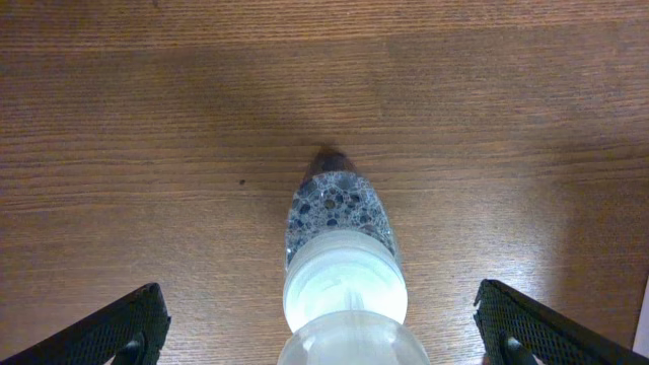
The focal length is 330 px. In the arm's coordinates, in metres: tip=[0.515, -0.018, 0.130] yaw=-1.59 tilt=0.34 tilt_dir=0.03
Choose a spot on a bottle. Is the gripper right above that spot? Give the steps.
Bottle: at (346, 293)
Spot straight below the gripper: (322, 299)
Offset right in the picture ≈ 0.006 m
Offset up in the picture ≈ 0.002 m
Picture right, in the arm's axes = (cos(yaw), sin(yaw)) = (cos(-1.59), sin(-1.59)) = (-0.019, -1.000)
Picture up, in the arm's axes = (-sin(yaw), cos(yaw)) = (1.000, -0.019)
Move = offset right × picture right + offset up × picture up = 0.006 × (-0.019, -1.000) + 0.002 × (1.000, -0.019) = (0.002, -0.006) m
Target = tip + move = (0.515, -0.018) + (0.002, -0.006) = (0.517, -0.024) m
Length of the move = √(0.002² + (-0.006)²) = 0.006 m
Lined up (within 0.02 m)? 0.006 < 0.02, so yes
